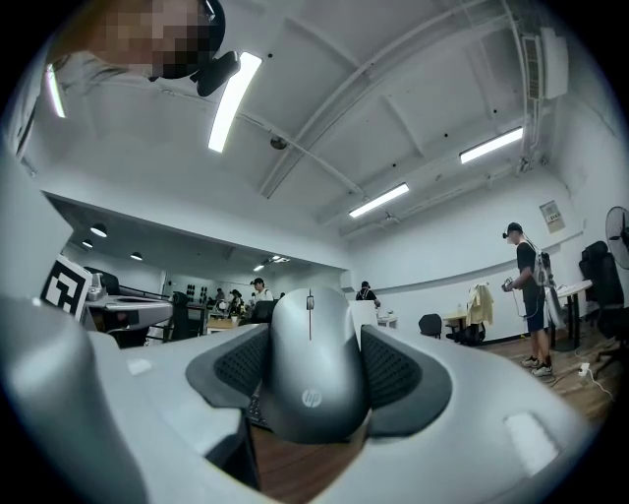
point column 256, row 175 depth (m) = 2.8
further back: point column 277, row 280 or point column 424, row 324 = point column 277, row 280
distance to point column 191, row 249 minus distance to point column 271, row 187 (m) = 1.8
depth of point column 428, row 259 (m) = 3.0
distance from camera to point column 317, row 178 (m) = 2.9
